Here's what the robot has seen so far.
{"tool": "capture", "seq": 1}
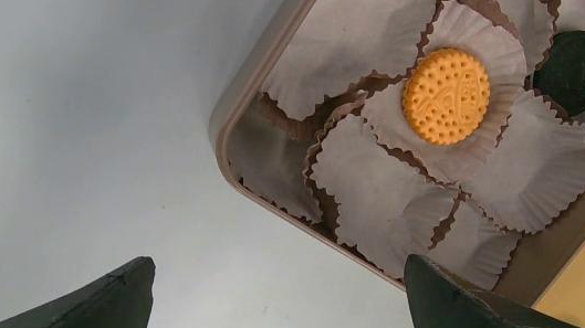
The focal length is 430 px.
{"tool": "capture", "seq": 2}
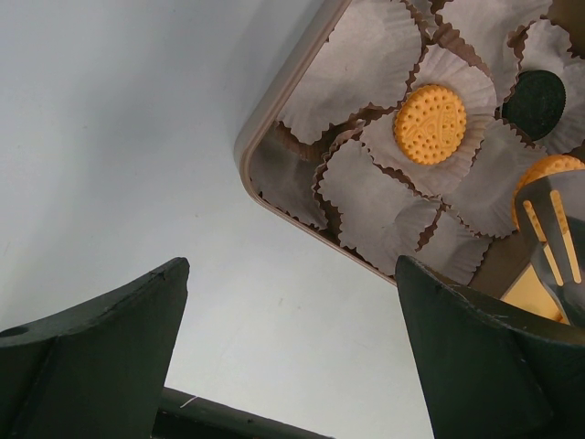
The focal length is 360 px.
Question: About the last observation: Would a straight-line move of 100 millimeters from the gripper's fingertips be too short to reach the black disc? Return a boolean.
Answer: true

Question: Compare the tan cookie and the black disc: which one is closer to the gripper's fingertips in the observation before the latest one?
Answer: the tan cookie

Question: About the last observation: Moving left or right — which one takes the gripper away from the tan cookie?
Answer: left

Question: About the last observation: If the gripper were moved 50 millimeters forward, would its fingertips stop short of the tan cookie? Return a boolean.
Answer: true

